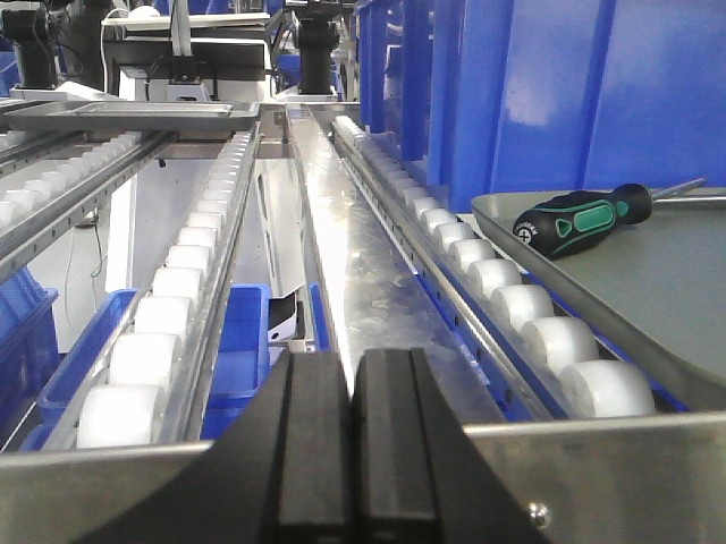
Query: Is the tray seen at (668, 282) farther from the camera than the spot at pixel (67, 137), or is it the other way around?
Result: The spot at pixel (67, 137) is the more distant one.
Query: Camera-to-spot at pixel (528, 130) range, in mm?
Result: About 378 millimetres from the camera.
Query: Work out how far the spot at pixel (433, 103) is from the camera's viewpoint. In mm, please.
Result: Roughly 408 millimetres.
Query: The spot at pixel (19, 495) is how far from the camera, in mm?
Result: Maybe 124 millimetres.
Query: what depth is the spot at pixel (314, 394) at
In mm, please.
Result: 94 millimetres or so.
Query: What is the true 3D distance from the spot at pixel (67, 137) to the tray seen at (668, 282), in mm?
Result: The distance is about 899 millimetres.
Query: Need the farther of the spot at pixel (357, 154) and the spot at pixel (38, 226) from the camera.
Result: Probably the spot at pixel (357, 154).
